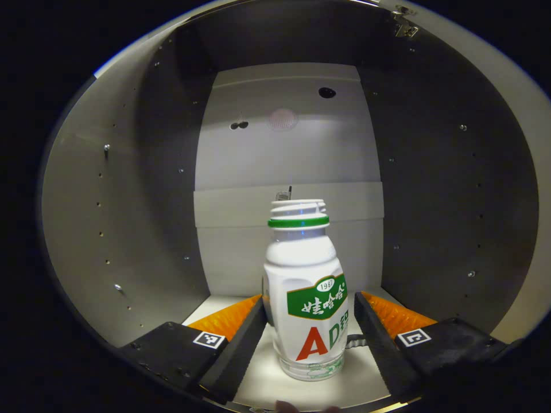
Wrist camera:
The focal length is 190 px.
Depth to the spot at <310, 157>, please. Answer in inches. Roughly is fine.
13 inches.

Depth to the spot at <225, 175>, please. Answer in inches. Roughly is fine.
13 inches.

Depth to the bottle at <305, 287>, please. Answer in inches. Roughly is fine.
4 inches.

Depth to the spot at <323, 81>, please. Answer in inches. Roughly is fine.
13 inches.

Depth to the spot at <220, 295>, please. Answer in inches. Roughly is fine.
13 inches.

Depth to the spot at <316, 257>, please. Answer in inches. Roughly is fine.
4 inches.

